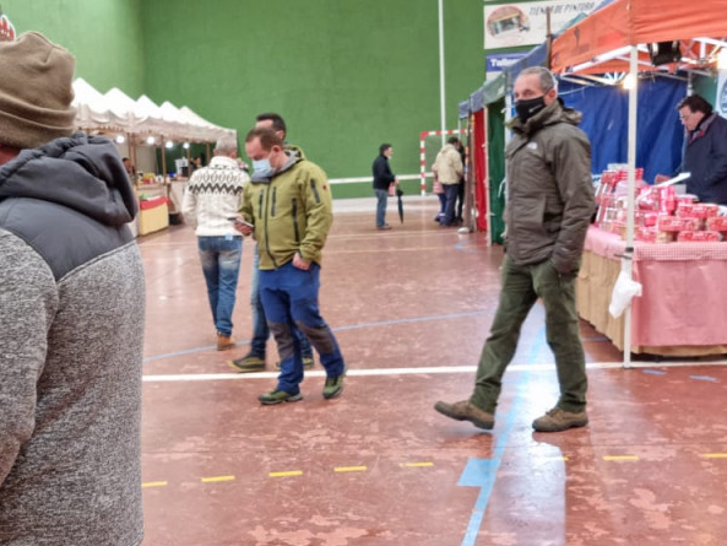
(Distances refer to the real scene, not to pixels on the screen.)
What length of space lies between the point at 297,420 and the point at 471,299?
429 centimetres

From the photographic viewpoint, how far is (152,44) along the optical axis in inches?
976

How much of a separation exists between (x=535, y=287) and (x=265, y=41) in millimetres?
20763

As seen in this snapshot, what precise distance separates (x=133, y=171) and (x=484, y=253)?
981 centimetres

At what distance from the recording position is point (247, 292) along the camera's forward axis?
1056 centimetres

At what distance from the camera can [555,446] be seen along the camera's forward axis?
479 centimetres

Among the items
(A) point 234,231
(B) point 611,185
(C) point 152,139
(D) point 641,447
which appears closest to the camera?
(D) point 641,447

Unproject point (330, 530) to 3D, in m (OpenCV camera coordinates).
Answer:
(-0.14, 1.07, 3.73)

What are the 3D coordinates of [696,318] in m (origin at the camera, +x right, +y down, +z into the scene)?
(2.20, 0.32, 6.51)

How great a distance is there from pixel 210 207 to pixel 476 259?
6.27 meters

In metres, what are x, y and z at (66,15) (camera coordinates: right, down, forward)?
(-6.19, -5.36, 18.78)

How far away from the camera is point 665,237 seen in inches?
261

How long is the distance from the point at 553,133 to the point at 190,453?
2502 mm

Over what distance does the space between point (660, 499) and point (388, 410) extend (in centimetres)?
187

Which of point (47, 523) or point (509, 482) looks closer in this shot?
point (47, 523)

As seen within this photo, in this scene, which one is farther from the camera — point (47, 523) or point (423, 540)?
point (423, 540)

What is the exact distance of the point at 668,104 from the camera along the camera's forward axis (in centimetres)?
1269

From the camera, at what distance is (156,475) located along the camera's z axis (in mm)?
4427

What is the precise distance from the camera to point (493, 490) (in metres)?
4.18

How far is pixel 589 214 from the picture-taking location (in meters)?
4.72

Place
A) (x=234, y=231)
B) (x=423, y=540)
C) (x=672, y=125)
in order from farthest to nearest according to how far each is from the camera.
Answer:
(x=672, y=125)
(x=234, y=231)
(x=423, y=540)

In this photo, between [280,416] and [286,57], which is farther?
[286,57]

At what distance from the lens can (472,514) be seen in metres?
3.89
